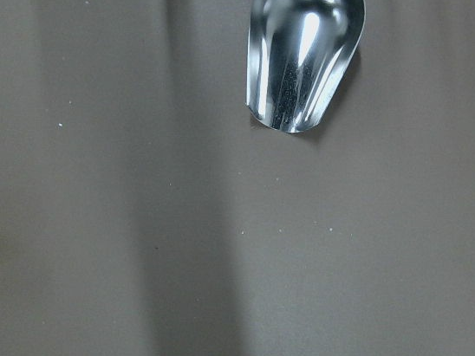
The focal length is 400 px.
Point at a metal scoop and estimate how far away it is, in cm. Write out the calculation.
Position in the image: (307, 16)
Edge pixels: (248, 48), (352, 52)
Span in pixels = sqrt((352 - 248)^2 + (52 - 48)^2) = 104 px
Real span ≈ 9.2 cm
Depth = focal length * real span / span in pixels = 400 * 9.2 / 104 = 35.4 cm
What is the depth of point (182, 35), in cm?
37.6
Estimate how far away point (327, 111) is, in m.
0.38
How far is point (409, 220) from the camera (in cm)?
37.5
